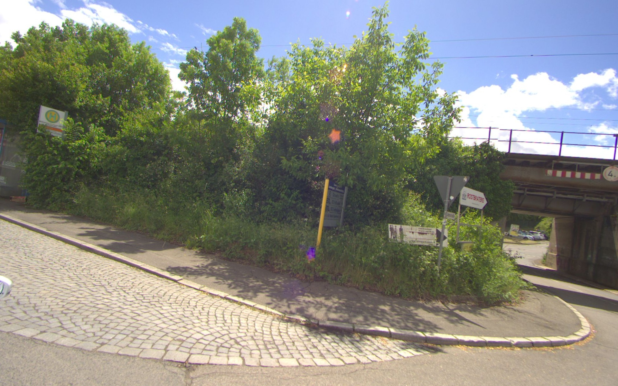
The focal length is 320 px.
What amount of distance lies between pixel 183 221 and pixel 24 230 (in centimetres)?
358

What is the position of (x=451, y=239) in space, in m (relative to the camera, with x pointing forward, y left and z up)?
(8.63, -3.83, -0.99)

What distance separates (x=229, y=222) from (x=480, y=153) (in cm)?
1178

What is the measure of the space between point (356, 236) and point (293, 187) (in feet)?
7.33

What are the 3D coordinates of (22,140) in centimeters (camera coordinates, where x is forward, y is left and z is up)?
(1152, 1043, 215)

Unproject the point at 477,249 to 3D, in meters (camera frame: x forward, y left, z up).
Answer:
(8.57, -4.50, -1.23)

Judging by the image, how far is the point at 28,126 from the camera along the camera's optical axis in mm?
11204

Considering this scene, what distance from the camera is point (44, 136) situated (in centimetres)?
1153

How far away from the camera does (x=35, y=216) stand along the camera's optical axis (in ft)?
29.9

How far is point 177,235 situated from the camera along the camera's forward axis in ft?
28.3

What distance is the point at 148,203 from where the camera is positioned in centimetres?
1055

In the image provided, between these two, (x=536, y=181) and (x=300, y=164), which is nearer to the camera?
(x=300, y=164)

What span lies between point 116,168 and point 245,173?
465cm

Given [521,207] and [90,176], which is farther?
[521,207]

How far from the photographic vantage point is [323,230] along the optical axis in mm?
7406

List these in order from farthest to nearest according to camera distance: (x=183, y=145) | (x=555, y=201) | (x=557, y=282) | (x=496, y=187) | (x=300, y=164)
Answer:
(x=555, y=201) → (x=557, y=282) → (x=496, y=187) → (x=183, y=145) → (x=300, y=164)

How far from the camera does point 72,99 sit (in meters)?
11.7

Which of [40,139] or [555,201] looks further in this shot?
[555,201]

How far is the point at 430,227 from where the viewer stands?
9.70m

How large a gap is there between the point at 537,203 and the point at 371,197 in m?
20.8

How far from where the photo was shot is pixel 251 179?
34.4 ft

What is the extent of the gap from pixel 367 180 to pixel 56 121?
1121cm

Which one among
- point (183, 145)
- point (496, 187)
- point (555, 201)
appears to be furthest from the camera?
point (555, 201)
